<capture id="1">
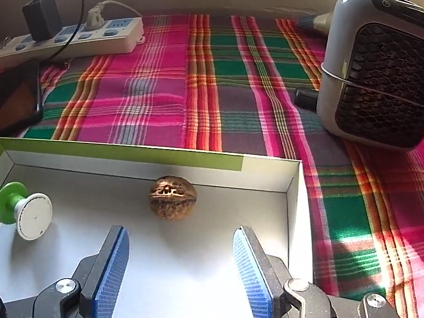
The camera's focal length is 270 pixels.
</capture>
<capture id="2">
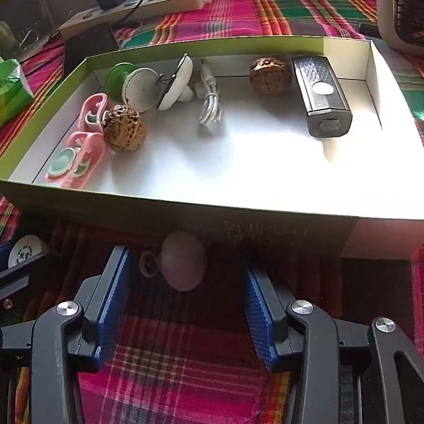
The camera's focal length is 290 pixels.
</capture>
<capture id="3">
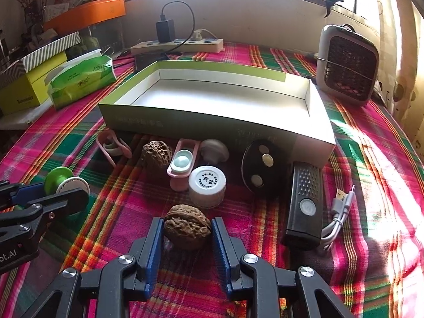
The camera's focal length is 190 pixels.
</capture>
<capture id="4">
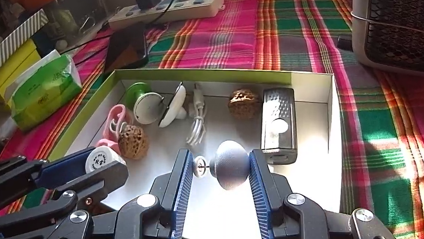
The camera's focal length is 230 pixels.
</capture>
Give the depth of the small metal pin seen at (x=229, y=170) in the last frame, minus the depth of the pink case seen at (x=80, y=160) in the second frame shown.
-67 mm

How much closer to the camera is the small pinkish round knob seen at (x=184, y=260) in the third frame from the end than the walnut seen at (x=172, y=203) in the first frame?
51 mm

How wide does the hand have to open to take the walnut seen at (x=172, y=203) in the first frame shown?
About 30 mm

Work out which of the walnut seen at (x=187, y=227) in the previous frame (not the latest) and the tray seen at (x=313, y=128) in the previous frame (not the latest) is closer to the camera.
The walnut

